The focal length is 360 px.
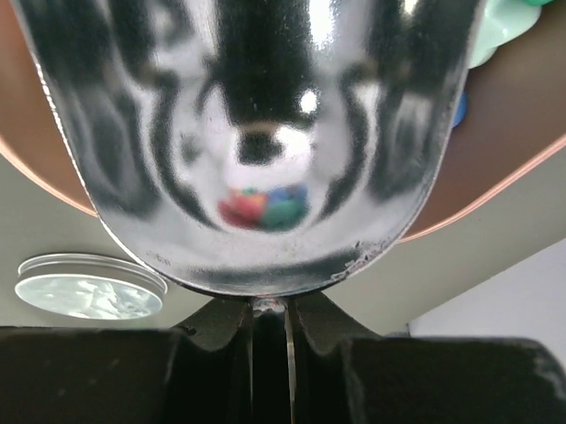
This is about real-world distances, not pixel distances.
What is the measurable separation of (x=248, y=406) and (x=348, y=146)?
5.0 centimetres

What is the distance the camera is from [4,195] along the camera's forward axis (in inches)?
5.88

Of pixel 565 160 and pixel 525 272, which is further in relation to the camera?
pixel 525 272

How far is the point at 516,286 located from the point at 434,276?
106mm

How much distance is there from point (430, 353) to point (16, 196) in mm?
174

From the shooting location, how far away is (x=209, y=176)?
0.229 ft

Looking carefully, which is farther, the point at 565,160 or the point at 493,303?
the point at 493,303

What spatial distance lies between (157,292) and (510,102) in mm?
206

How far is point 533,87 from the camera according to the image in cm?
7.8

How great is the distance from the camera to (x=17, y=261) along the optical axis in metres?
0.203

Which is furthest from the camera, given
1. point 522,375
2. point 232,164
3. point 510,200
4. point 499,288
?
point 499,288

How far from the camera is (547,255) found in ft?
0.867

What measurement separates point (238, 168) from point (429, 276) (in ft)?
0.676

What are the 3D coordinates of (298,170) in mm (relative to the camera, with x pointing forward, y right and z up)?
(70, 3, 8)

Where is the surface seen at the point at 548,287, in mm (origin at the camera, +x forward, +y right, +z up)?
(264, 197, -56)

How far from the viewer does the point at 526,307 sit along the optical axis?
281 mm

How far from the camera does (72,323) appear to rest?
306 millimetres

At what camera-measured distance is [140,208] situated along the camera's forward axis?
0.071 metres

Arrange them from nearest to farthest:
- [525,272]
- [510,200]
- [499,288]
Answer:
[510,200] < [525,272] < [499,288]

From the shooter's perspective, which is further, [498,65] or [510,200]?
[510,200]

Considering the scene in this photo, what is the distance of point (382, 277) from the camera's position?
236 millimetres

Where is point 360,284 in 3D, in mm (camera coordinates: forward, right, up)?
(246, 53, -50)
